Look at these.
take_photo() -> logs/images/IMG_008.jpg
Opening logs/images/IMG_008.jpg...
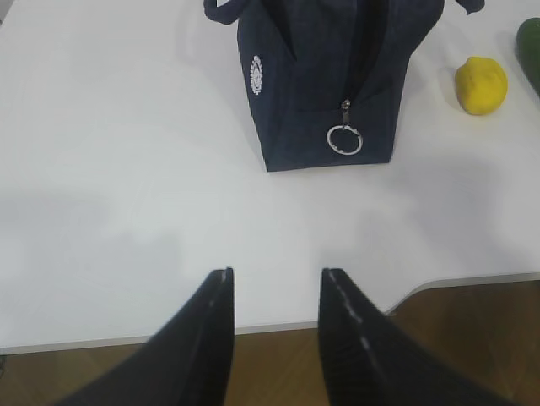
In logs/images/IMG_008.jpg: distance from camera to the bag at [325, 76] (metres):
0.32
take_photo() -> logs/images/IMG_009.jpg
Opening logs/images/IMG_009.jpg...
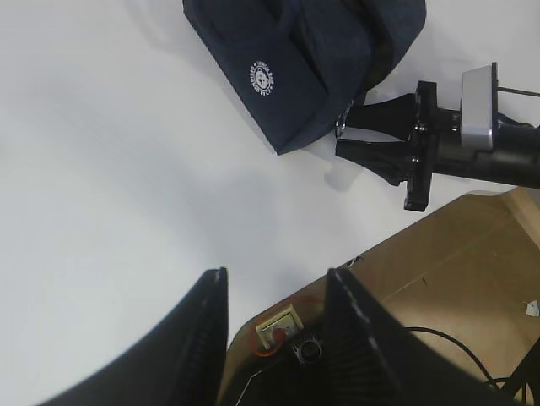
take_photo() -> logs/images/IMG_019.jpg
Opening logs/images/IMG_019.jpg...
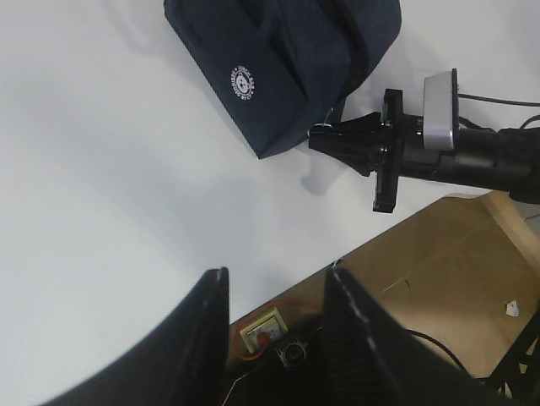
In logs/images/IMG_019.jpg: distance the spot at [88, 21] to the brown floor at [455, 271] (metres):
1.25
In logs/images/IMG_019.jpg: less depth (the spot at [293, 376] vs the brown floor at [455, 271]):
spot at [293, 376]
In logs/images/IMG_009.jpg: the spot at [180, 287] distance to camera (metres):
0.43
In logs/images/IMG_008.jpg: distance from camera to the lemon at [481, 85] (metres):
0.43
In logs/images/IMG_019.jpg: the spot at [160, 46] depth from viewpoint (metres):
0.51
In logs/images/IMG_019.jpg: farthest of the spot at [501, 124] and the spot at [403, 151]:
spot at [501, 124]
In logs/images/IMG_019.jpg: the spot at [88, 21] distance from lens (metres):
0.50
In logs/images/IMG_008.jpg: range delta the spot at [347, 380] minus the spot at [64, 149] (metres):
-0.34
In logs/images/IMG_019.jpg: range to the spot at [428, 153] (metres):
0.35
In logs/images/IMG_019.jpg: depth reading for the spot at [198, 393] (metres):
0.07
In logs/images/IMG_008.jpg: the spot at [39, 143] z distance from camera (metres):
0.43
